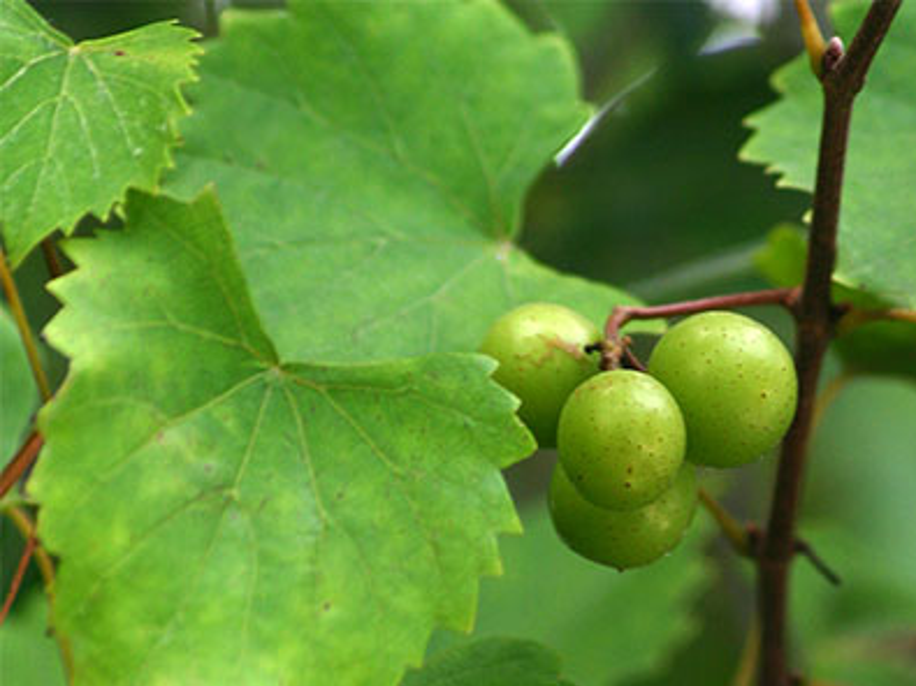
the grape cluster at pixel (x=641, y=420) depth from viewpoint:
26.6 cm
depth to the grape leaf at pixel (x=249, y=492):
26.5 cm
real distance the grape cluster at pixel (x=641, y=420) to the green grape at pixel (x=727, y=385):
1.5 cm
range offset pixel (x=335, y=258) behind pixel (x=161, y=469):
5.8 cm
